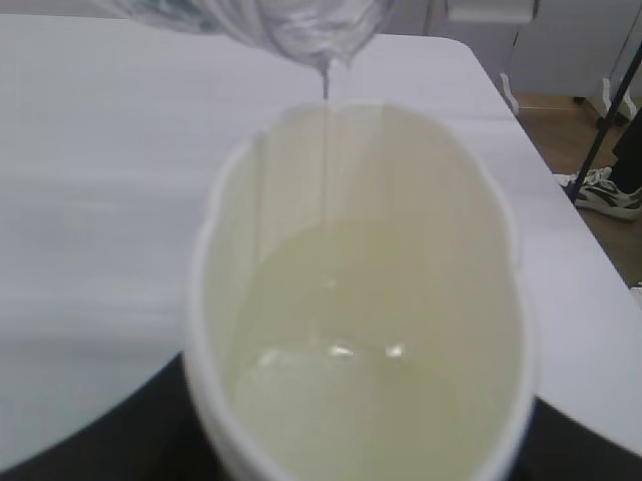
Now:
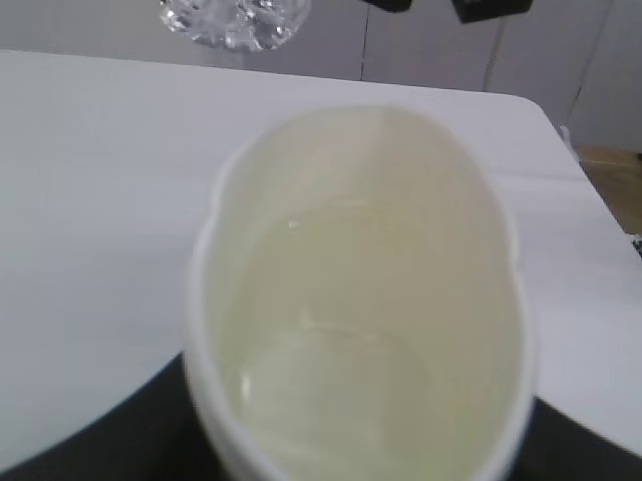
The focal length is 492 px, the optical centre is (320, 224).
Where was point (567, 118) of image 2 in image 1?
[505, 65]
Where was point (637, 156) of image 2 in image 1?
[574, 100]
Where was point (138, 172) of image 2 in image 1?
[48, 135]
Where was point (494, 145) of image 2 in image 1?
[425, 89]
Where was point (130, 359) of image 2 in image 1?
[44, 331]
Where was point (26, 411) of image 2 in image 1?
out of view
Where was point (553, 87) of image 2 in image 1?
[491, 34]
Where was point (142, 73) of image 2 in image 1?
[50, 29]
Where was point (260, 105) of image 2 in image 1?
[182, 58]
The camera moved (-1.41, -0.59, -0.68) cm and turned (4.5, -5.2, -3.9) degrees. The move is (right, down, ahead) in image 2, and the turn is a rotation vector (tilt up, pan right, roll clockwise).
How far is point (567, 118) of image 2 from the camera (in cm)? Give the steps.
In image 1: (505, 65)
Lens distortion: small
With the camera's turn undone = (505, 65) rotated by (-4.5, 5.2, 3.9) degrees = (563, 116)
Parallax in x = 563 - 567 = -4 px, too small to triangulate
Estimated depth ≈ 183.4 cm
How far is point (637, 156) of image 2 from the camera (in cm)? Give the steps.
In image 1: (574, 100)
Lens distortion: small
With the camera's turn undone = (574, 100) rotated by (-4.5, 5.2, 3.9) degrees = (636, 155)
Parallax in x = 636 - 637 = -1 px, too small to triangulate
Estimated depth ≈ 198.0 cm
